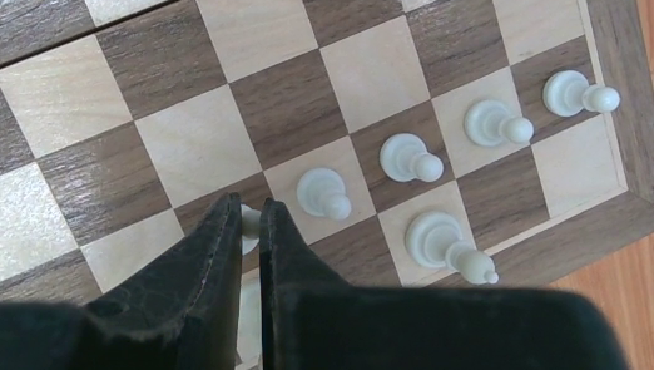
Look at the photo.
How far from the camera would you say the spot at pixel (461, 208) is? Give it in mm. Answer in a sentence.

The camera sees the spot at pixel (461, 208) at a depth of 196 mm.

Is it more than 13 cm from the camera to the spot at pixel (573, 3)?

Yep.

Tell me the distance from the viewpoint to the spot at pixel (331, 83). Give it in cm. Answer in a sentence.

The camera is separated from the spot at pixel (331, 83) by 17.1 cm.

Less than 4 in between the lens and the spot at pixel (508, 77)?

Nope.

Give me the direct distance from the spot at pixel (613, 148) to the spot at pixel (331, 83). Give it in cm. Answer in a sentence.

The spot at pixel (331, 83) lies at a distance from the spot at pixel (613, 148) of about 11.2 cm.

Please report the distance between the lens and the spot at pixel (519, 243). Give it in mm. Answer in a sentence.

The distance between the lens and the spot at pixel (519, 243) is 207 mm.

